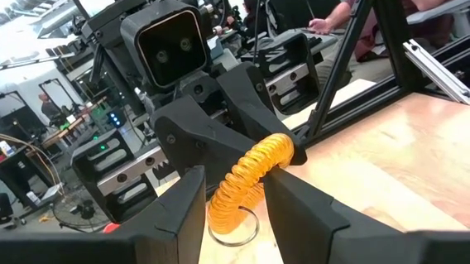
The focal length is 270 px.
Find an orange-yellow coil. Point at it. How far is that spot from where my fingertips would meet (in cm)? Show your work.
Where the fingertips would meet: at (232, 174), depth ≈ 11.0 cm
Orange-yellow coil: at (239, 192), depth ≈ 10.5 cm
Ahead = object depth - fingertip depth = 10.5 - 11.0 = -0.5 cm
Right of the fingertips ≈ 0.2 cm
Down from the fingertips ≈ 0.6 cm
Straight-line distance = sqrt(ahead^2 + right^2 + down^2) = sqrt((-0.5)^2 + 0.2^2 + 0.6^2) = 0.8 cm
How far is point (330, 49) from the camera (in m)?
0.914
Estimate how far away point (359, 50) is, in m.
1.240
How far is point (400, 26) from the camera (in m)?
0.498
